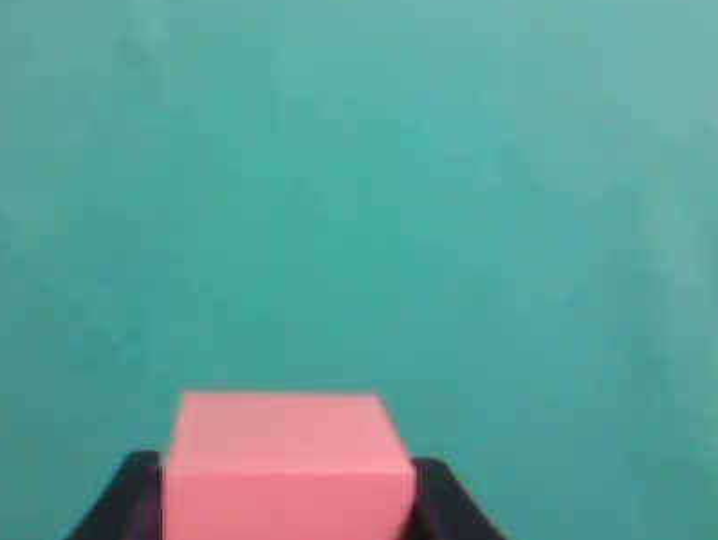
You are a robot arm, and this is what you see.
Query: Is the spot at x=285, y=432 nearer the camera than the green table located at x=71, y=185 is?
1. Yes 2. No
Result: 1. Yes
Query: Is distance camera to the spot at x=511, y=273 smaller than 17 cm?
1. No 2. Yes
Result: 1. No
Query: please estimate depth for the spot at x=534, y=340
1. 264.6 cm 2. 27.1 cm 3. 57.9 cm 4. 123.7 cm
Result: 2. 27.1 cm
